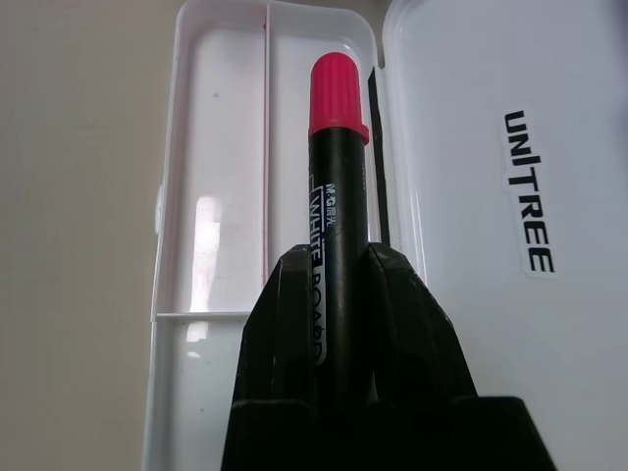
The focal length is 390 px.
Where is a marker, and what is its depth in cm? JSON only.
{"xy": [339, 134], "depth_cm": 11.3}
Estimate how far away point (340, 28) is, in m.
0.182
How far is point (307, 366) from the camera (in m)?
0.076
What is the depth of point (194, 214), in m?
0.152
